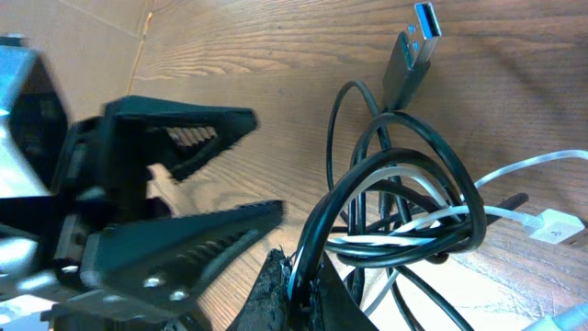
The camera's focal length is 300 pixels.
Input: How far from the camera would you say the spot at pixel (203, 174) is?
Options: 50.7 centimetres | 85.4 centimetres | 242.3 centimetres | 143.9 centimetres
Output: 50.7 centimetres
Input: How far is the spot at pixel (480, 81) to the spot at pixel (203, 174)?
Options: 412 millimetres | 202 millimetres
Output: 412 millimetres
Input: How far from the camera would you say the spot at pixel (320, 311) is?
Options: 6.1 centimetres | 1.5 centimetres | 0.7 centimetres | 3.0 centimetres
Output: 6.1 centimetres
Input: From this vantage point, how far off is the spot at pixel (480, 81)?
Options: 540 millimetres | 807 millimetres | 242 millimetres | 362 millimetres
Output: 242 millimetres
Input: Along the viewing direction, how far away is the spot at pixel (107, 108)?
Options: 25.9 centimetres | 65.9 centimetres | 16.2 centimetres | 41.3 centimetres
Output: 16.2 centimetres
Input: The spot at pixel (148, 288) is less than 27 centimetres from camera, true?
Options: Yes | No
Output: Yes
